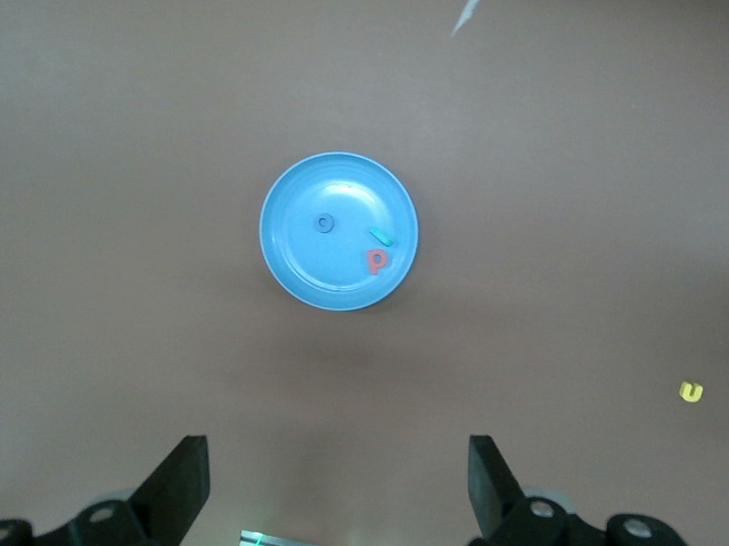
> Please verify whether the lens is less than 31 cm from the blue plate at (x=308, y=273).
no
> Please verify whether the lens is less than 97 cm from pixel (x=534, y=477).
yes
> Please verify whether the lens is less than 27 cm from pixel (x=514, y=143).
no
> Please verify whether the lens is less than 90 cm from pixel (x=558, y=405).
yes
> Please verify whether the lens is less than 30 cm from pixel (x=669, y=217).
no
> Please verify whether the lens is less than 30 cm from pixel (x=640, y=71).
no
